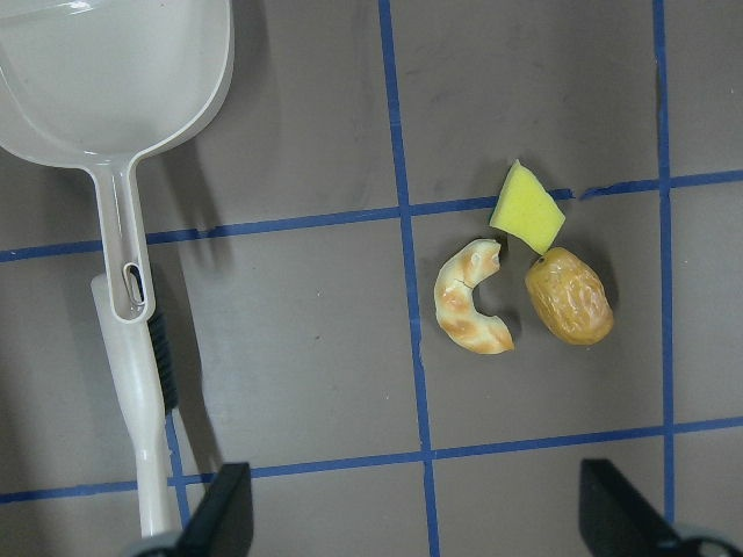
Input: If one sentence says the brush handle near <128, 341> is not left of centre and another says the brush handle near <128, 341> is not right of centre, which sentence is correct, the first or the second?
Output: the second
Input: After a quarter turn to the right, which edge would the dustpan handle near <120, 211> be closer to, the bottom or top?
Output: top
Input: If only the right half of the picture were kept, would the brush handle near <128, 341> be cropped out?
Output: yes
